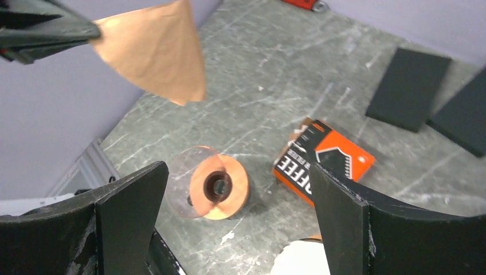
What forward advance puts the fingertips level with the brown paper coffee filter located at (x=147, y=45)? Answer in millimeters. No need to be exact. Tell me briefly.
Around 160 millimeters to go.
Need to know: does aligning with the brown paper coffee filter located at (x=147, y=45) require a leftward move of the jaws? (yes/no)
yes
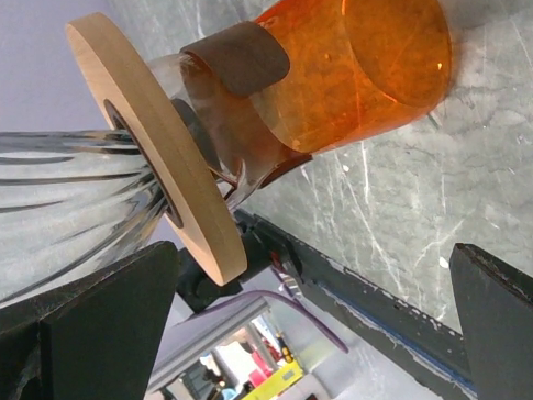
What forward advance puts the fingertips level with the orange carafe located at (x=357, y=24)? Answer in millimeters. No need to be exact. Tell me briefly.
Around 101 millimeters to go.
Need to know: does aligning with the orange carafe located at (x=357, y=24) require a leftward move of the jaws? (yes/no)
no
